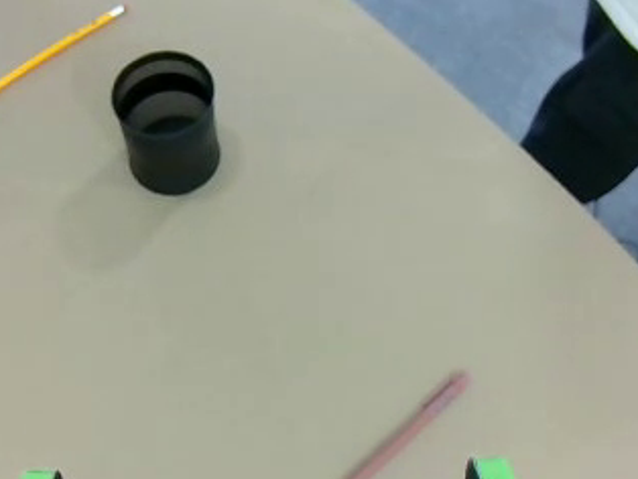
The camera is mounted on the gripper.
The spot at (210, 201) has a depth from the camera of 635 millimeters.
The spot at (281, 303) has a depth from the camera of 602 millimeters.
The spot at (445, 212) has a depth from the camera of 647 millimeters.
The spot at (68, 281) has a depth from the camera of 596 millimeters.
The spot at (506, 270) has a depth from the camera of 628 millimeters.
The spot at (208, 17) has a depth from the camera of 719 millimeters.
